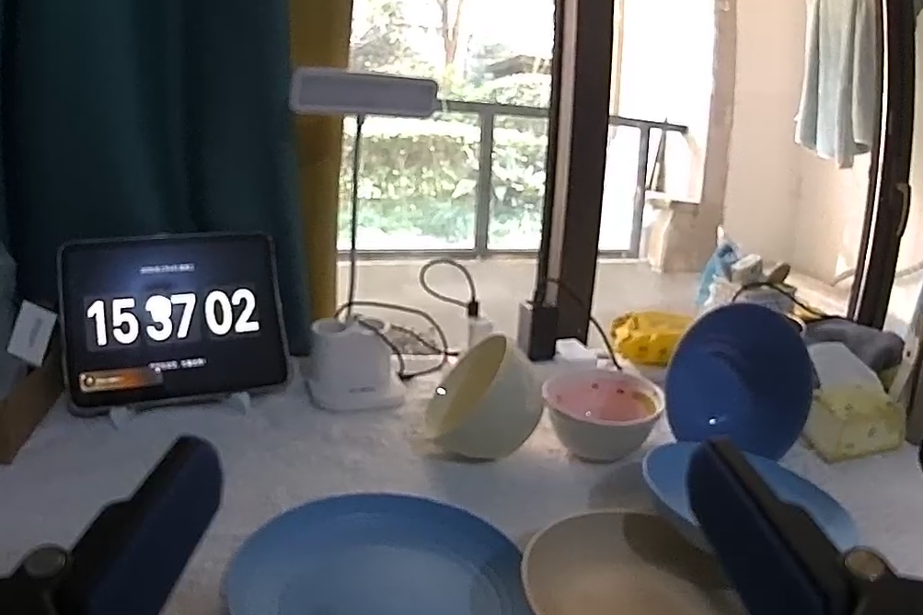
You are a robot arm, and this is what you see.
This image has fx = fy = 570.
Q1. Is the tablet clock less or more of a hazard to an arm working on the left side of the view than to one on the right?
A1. More

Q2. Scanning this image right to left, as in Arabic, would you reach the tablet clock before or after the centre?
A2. After

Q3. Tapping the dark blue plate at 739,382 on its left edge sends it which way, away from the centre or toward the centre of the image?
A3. Away from the centre

